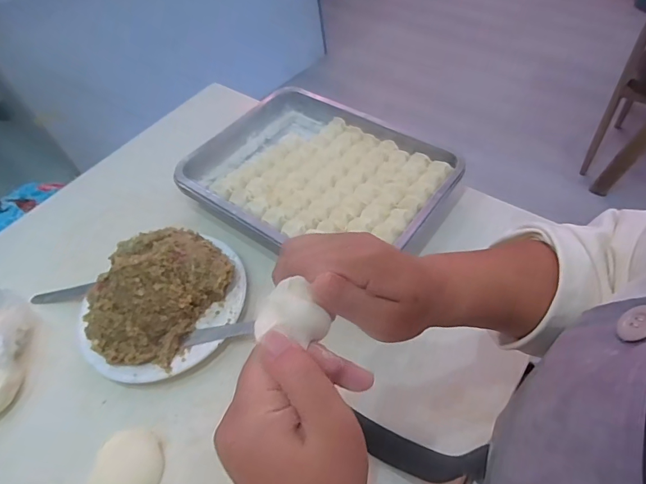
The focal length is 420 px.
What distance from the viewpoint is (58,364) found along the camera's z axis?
1.859 ft

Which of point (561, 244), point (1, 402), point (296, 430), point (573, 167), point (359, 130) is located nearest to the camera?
point (296, 430)

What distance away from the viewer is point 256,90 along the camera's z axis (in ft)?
7.021

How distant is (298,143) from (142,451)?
0.475m

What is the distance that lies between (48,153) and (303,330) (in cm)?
261.9

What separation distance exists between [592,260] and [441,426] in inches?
10.14

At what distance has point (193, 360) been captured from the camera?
1.725 ft

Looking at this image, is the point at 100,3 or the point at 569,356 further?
the point at 100,3

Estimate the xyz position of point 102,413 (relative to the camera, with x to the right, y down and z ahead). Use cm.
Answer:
(-26.0, 20.4, 51.7)

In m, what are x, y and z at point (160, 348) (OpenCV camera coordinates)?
(-0.201, 0.133, 0.539)

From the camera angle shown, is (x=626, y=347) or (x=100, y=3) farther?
(x=100, y=3)

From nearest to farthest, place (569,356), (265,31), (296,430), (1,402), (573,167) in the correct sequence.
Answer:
(296,430), (569,356), (1,402), (573,167), (265,31)

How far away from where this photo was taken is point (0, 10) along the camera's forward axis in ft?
4.454

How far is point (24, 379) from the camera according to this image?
1.841 feet

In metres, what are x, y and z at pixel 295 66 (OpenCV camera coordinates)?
(-0.131, -0.882, 2.108)

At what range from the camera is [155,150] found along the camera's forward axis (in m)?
0.811

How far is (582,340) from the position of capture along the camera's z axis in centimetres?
25.2

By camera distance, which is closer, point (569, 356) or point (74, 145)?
point (569, 356)

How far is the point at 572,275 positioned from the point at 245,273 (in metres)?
0.423

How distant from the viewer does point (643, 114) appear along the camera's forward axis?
1574 millimetres

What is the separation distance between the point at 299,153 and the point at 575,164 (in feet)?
4.468

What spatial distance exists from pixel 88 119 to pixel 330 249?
1.616 metres

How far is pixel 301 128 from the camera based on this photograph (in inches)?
30.14
